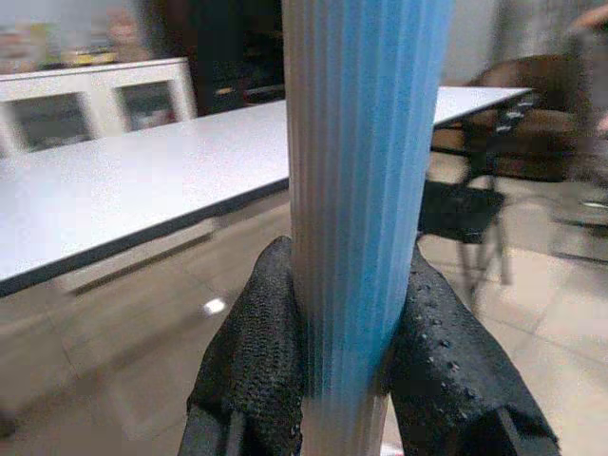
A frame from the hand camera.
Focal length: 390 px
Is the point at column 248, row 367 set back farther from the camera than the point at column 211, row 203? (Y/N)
N.

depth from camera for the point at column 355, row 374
0.072 meters.

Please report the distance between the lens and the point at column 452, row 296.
0.070 meters.

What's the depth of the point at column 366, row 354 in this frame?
0.069 meters.

